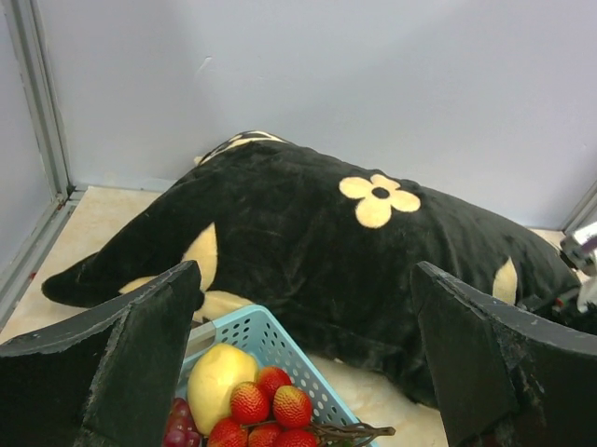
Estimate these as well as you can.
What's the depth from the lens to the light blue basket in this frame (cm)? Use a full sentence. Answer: From where the picture was taken, the light blue basket is about 45 centimetres away.
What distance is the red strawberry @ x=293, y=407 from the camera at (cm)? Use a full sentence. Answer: From the viewpoint of this photo, the red strawberry @ x=293, y=407 is 33 centimetres away.
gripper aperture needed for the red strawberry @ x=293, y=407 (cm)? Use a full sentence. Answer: The span of the red strawberry @ x=293, y=407 from edge to edge is 4 centimetres.
